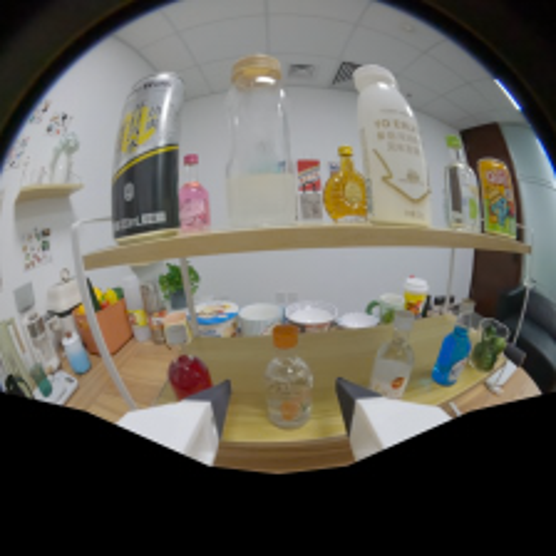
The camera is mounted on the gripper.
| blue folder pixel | no blue folder in this image |
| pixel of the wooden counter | <249, 361> |
